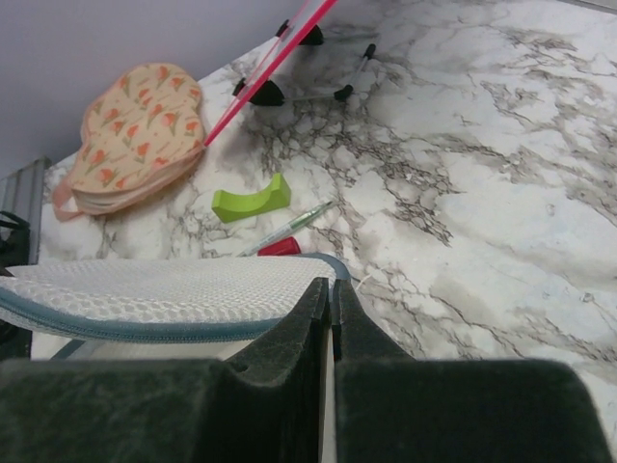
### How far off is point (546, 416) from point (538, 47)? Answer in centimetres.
51.8 centimetres

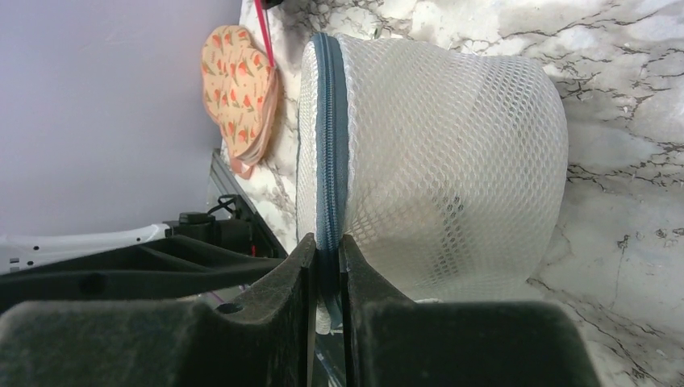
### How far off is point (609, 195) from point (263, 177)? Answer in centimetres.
49.1 centimetres

